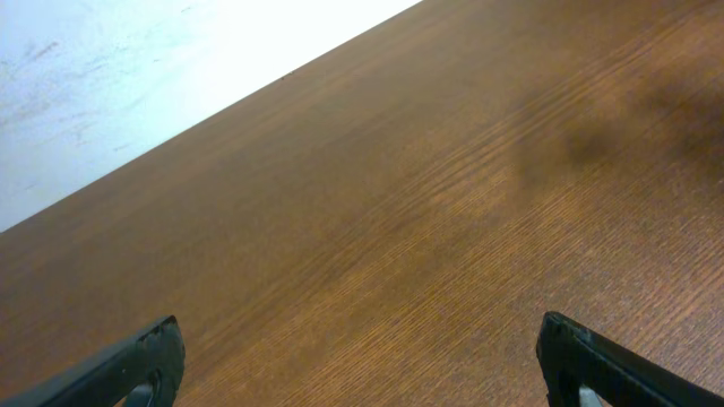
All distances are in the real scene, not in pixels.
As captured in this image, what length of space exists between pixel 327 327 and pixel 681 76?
1.289 ft

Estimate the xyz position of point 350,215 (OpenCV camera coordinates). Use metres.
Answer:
(-0.012, 0.010, 0.335)

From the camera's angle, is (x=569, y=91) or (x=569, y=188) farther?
(x=569, y=91)

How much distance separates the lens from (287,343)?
0.262m

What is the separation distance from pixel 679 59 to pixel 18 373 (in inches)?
26.51

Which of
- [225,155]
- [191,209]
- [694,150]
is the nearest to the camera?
[694,150]

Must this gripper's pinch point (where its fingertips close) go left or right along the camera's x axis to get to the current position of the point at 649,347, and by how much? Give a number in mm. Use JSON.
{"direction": "right", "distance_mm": 157}

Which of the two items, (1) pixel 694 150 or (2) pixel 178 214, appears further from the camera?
(2) pixel 178 214

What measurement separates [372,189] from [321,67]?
0.326 metres

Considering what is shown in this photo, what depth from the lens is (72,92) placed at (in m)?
0.481

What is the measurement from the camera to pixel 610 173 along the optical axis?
28.6 cm

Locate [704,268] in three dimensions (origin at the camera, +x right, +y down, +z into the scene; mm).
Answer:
(205, 39, 218)

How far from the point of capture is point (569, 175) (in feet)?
0.971

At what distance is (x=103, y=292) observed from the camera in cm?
35.7

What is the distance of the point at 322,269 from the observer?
0.985 ft

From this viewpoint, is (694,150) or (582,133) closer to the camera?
(694,150)

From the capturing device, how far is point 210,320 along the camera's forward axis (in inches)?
11.61

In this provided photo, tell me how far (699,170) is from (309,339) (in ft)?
1.014

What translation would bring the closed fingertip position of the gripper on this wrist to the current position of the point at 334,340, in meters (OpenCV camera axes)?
(-0.019, 0.061, 0.158)

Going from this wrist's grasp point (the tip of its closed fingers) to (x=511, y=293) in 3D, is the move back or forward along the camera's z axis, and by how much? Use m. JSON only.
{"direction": "forward", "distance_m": 0.146}

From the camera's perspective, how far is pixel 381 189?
348 mm

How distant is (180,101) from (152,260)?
11.34 inches

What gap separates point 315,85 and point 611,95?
0.377 metres

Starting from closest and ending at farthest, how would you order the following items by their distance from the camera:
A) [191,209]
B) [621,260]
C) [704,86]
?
[621,260]
[704,86]
[191,209]

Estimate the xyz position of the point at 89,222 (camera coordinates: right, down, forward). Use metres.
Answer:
(-0.345, 0.022, 0.459)

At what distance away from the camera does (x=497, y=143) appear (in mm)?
348

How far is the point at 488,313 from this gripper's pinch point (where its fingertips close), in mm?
167
